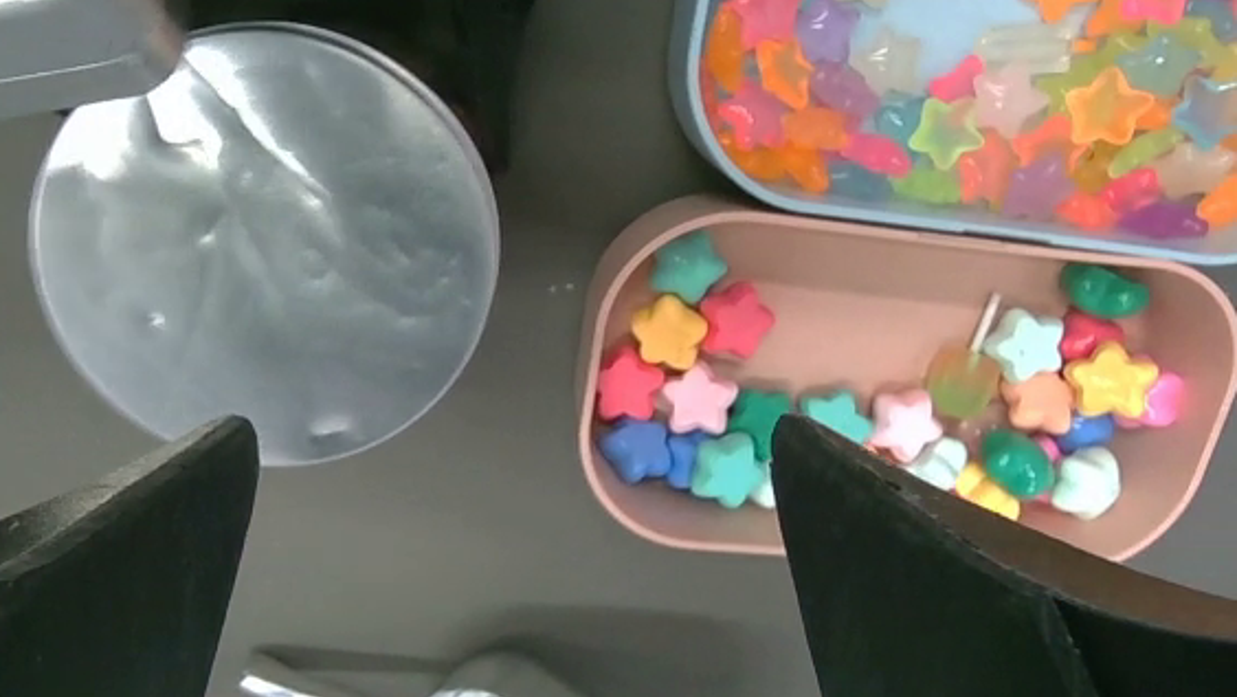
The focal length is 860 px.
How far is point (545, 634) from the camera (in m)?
0.316
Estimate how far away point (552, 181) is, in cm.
26.5
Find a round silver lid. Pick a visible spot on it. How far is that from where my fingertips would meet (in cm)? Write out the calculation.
Where the fingertips would meet: at (512, 443), depth ≈ 14.9 cm
Round silver lid: at (266, 236), depth ≈ 16.3 cm
Forward = object depth - fingertip depth = 16.3 - 14.9 = 1.4 cm
Right of the fingertips ≈ -4.7 cm
Down from the fingertips ≈ -3.7 cm
Straight-line distance = √(forward² + right² + down²) = √(1.4² + (-4.7)² + (-3.7)²) = 6.1 cm
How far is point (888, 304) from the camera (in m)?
0.276
